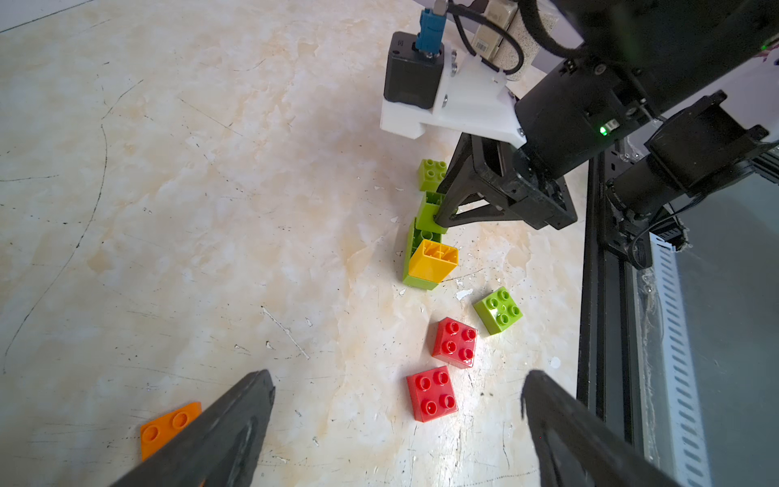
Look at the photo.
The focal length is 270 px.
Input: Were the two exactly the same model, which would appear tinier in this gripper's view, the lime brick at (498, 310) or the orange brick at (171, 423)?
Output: The lime brick.
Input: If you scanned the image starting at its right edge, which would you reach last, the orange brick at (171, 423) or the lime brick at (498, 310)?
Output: The orange brick.
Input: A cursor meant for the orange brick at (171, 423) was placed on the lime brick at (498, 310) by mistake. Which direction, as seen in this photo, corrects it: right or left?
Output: Left.
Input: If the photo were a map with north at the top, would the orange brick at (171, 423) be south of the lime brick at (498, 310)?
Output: Yes.
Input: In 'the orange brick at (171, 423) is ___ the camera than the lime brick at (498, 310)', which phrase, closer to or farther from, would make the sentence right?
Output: Closer to.
